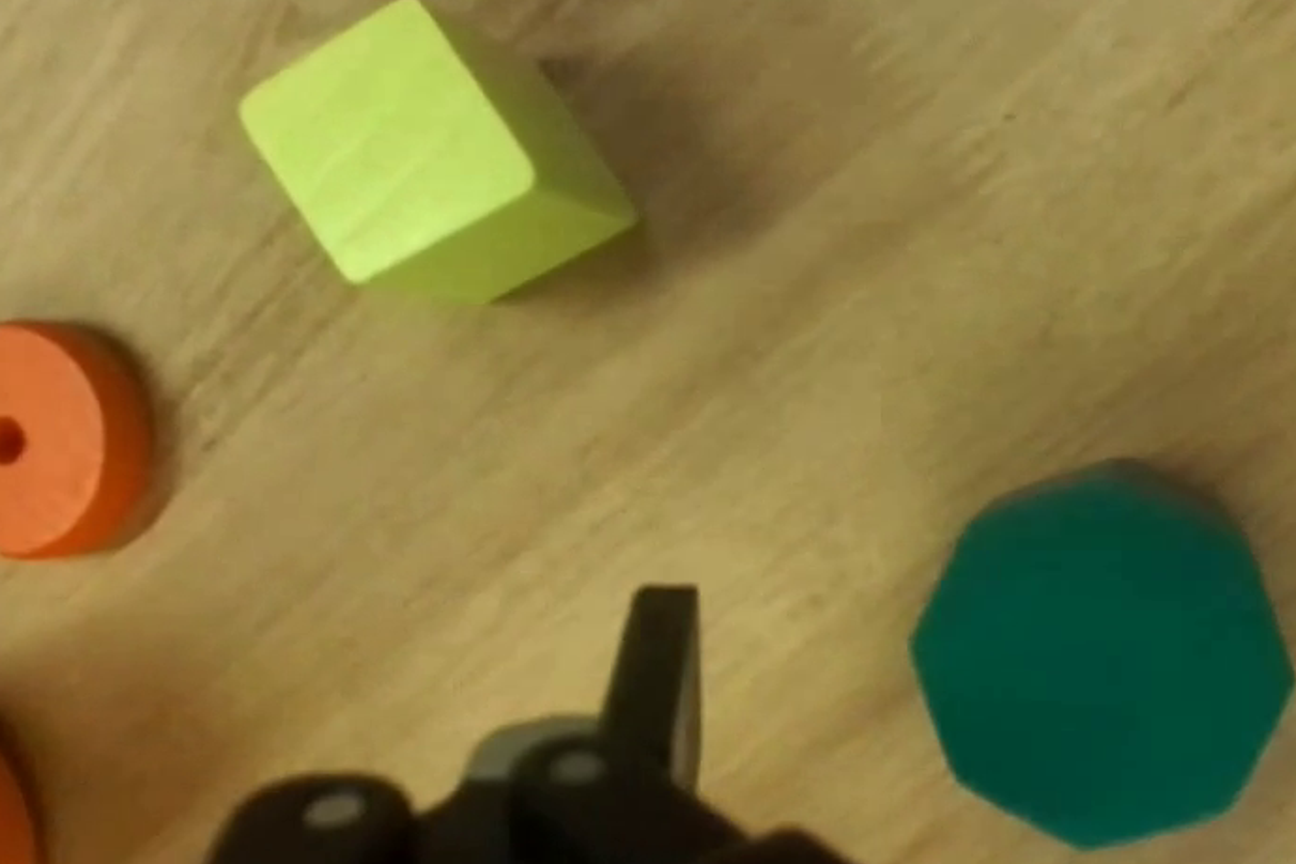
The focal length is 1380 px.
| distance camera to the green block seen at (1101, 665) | 6in |
